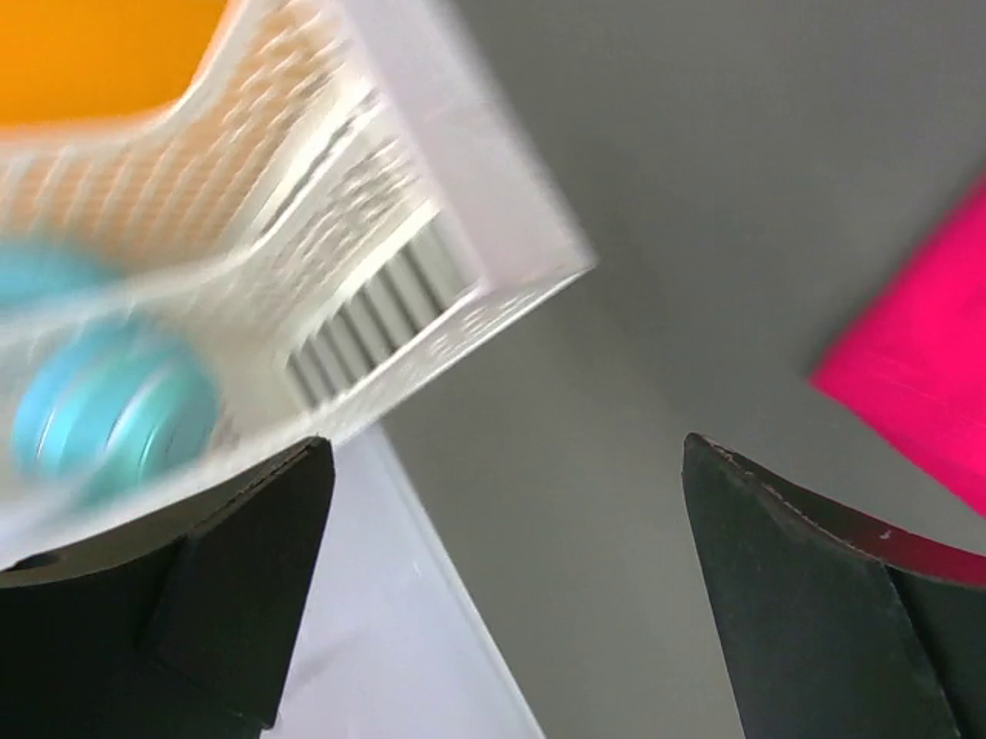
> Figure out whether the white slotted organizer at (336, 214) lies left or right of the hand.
Left.
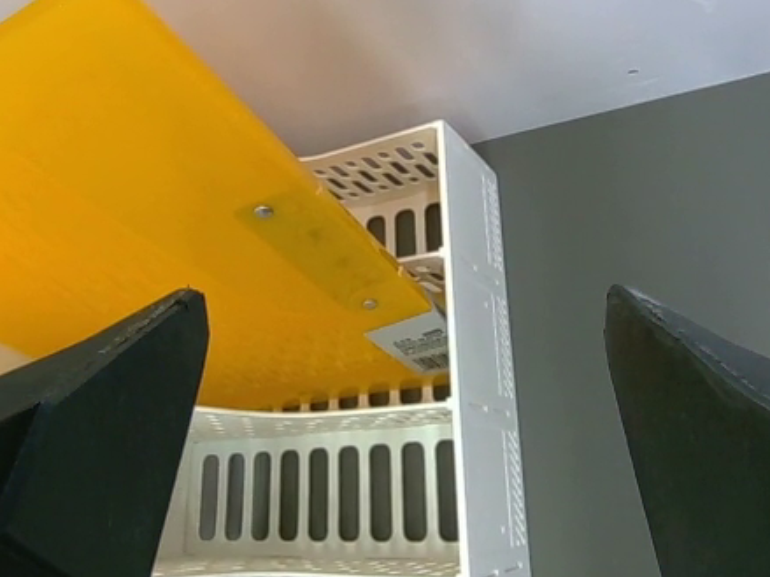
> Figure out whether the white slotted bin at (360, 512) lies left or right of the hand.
Left.
